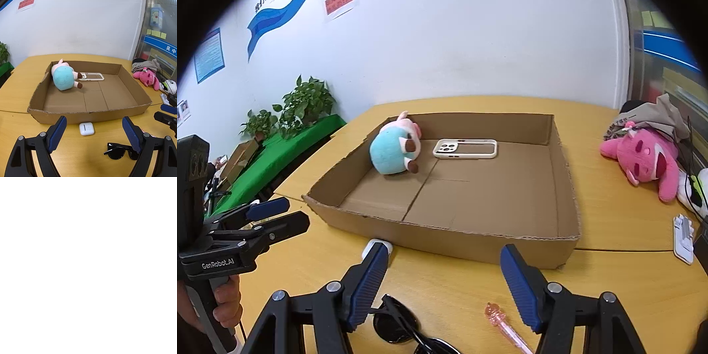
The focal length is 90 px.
Less than 170mm from the camera: is that where the cardboard box near [90, 116] is?
A) Yes B) No
=> B)
Does the camera see point [43, 144] from a shorter distance than point [77, 109]?
A) No B) Yes
=> B)
I'd like the distance from the camera to point [107, 54].
A) 959mm B) 3155mm C) 1740mm
=> A)
Can you tell me whether point [88, 149] or point [51, 31] is closer to the camera?
A) point [88, 149] B) point [51, 31]
=> A)
camera to point [29, 128] distance pls
A) 89mm B) 137mm C) 211mm
=> C)
How far does the cardboard box near [90, 116] sit from point [51, 31]?
A) 1813mm B) 911mm
=> B)
Where along the depth axis is point [77, 85], counting from the camera?
A) 152mm B) 230mm C) 529mm D) 349mm
=> D)
